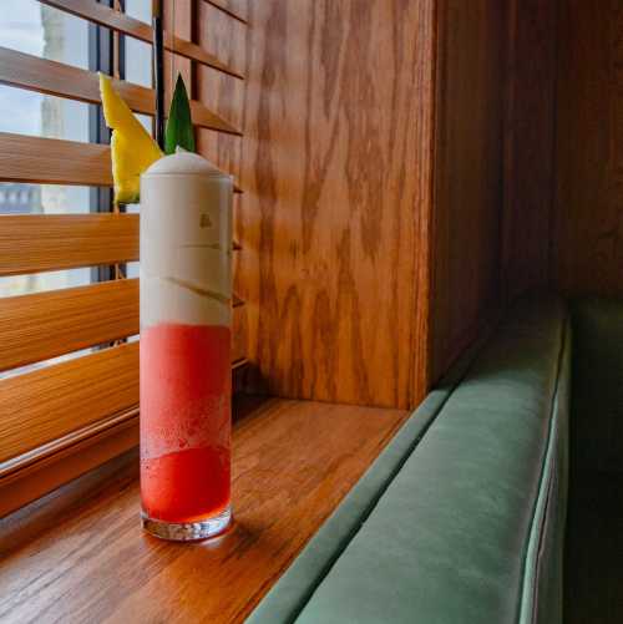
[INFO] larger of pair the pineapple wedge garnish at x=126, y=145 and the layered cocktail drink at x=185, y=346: the layered cocktail drink
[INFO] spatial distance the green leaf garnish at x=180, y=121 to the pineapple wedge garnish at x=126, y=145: 28 millimeters
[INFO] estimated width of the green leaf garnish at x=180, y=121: 12 millimeters
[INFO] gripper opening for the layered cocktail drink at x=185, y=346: 39 millimeters
